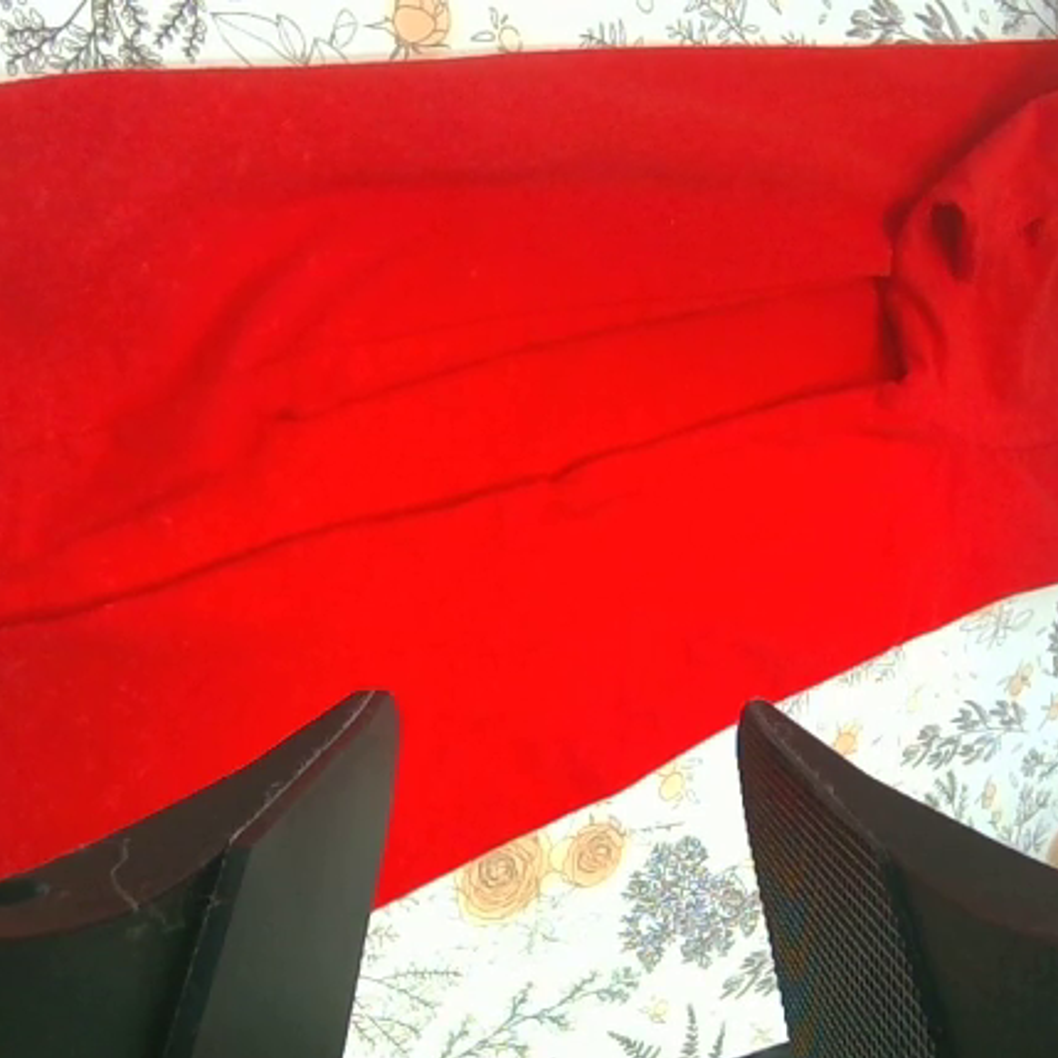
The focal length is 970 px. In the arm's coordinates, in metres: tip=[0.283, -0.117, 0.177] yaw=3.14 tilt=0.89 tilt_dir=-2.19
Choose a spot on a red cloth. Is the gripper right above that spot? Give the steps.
Red cloth: at (568, 400)
Spot straight below the gripper: (245, 579)
Offset right in the image ~ 0.110 m
Offset up in the image ~ 0.050 m
Image right, in the arm's axes = (cos(yaw), sin(yaw)) = (cos(3.14), sin(3.14)) = (-1.000, 0.002)
Image up, in the arm's axes = (-sin(yaw), cos(yaw)) = (-0.002, -1.000)
Move = offset right * image right + offset up * image up = 0.110 * (-1.000, 0.002) + 0.050 * (-0.002, -1.000) = (-0.110, -0.050) m
New position = tip + move = (0.283, -0.117) + (-0.110, -0.050) = (0.173, -0.167) m
Length of the move = sqrt((-0.110)**2 + (-0.050)**2) = 0.121 m
Lined up (within 0.02 m)? 0.121 >= 0.02, so no
